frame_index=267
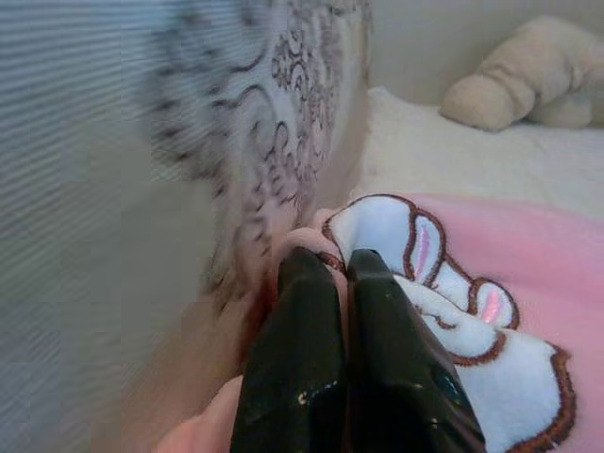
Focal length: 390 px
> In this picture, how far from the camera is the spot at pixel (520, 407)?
8.2 centimeters
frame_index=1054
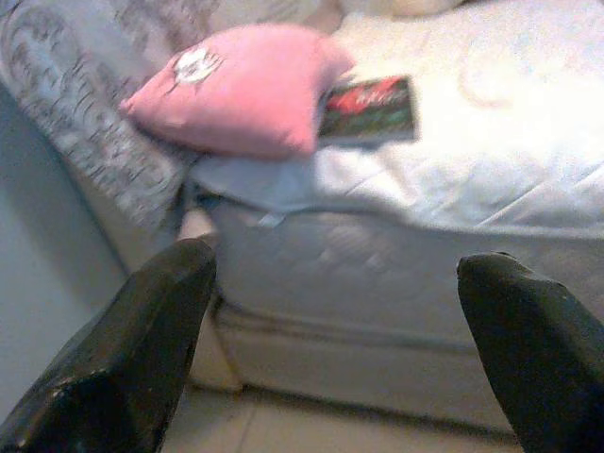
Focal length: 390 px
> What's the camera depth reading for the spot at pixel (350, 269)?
58.2 centimeters
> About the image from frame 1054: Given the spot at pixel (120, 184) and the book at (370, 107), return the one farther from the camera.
The book at (370, 107)
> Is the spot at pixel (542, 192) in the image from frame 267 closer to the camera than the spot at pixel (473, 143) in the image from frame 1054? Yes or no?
No
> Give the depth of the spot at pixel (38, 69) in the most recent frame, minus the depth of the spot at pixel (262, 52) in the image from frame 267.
32.7 centimeters
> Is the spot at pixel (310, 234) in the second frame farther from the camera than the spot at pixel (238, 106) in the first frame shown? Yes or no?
Yes
